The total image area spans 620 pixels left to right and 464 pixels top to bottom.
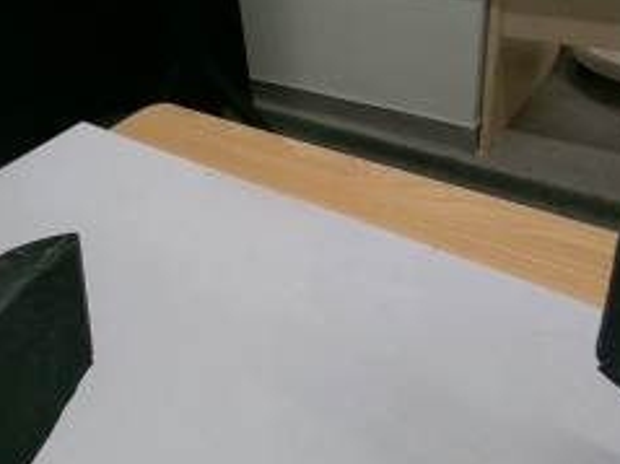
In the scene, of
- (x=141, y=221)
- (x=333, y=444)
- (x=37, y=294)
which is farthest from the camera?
(x=141, y=221)

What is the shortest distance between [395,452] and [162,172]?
318 millimetres

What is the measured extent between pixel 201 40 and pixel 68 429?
4.363ft

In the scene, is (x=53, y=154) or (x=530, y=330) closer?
(x=530, y=330)

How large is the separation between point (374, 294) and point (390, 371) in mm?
59

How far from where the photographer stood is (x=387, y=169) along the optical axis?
49.1cm

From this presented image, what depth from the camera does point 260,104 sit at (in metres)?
1.823

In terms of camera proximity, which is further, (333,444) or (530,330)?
(530,330)

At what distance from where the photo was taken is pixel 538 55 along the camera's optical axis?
162.6 centimetres

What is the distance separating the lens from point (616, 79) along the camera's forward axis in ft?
5.248

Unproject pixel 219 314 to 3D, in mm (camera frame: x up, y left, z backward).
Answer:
(-52, 58, -357)

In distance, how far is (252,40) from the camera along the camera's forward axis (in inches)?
68.61

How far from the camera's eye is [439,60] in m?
1.433

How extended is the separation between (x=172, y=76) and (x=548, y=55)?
3.666 ft

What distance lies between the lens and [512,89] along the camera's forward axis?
5.055 ft

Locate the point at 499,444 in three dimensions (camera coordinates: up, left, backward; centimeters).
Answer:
(-10.2, -9.0, -27.4)

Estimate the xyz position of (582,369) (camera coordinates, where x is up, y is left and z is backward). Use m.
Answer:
(-0.072, -0.142, -0.300)

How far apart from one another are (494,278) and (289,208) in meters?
0.159

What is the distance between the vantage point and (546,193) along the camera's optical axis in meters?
1.369

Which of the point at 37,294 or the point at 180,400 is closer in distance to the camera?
the point at 37,294

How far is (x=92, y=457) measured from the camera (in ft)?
0.951

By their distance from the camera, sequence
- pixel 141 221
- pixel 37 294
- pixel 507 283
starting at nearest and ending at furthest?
pixel 37 294
pixel 507 283
pixel 141 221

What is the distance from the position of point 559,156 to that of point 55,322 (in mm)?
1556
